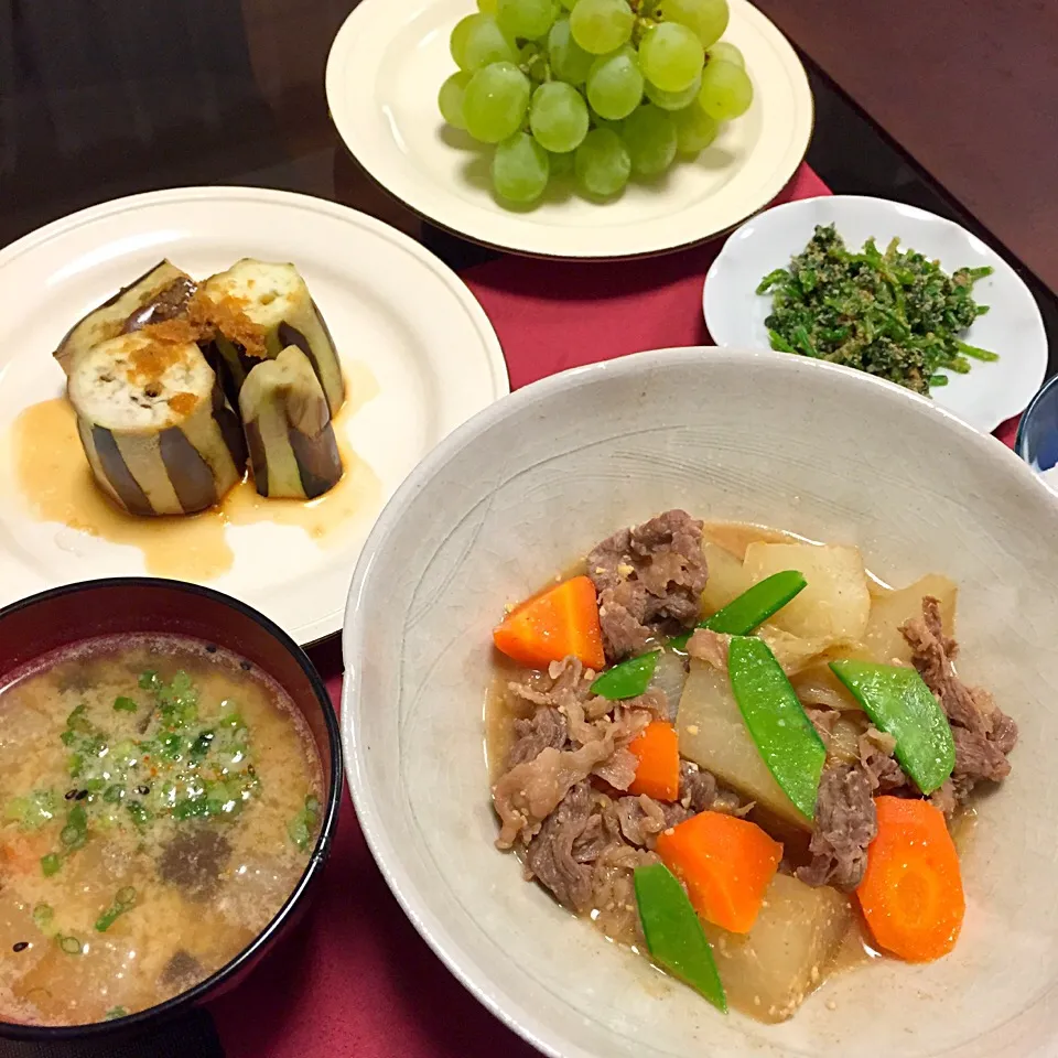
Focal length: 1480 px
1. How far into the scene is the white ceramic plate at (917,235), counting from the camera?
roughly 58.3 cm
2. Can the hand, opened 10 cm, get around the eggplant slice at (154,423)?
yes
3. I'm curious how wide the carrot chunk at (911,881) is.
roughly 2.8 cm
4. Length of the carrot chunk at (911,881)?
roughly 4.3 cm
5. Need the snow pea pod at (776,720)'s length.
roughly 5.3 cm
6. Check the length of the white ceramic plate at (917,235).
roughly 12.8 cm
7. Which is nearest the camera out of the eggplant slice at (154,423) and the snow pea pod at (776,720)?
the snow pea pod
